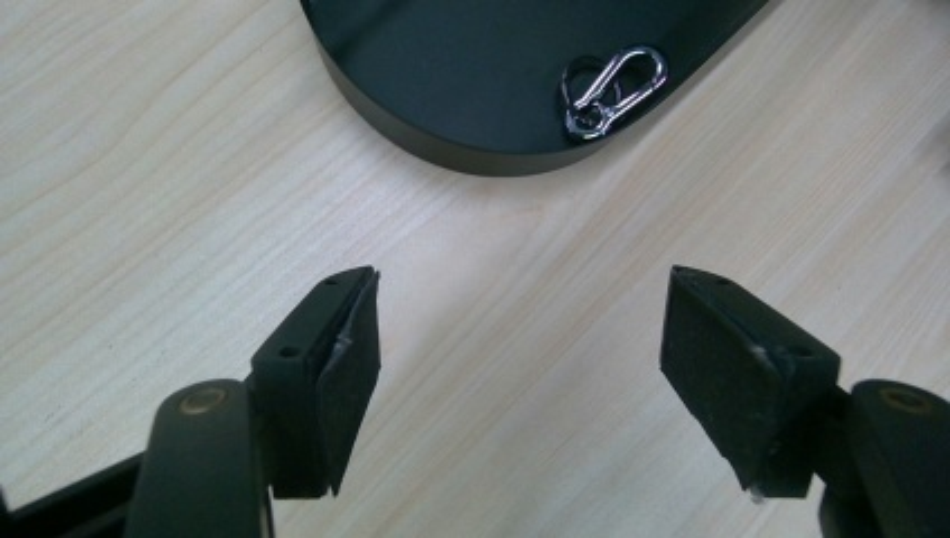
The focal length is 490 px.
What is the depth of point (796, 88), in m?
0.216
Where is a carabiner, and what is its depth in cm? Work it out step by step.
Pixel: (592, 117)
Edges: (565, 103), (664, 82)
Size in pixels = sqrt((664 - 565)^2 + (103 - 82)^2) = 101 px
Actual size ≈ 4.2 cm
Distance = focal length * actual size / size in pixels = 490 * 4.2 / 101 = 20.4 cm
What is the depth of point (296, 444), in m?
0.069
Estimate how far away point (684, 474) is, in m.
0.195
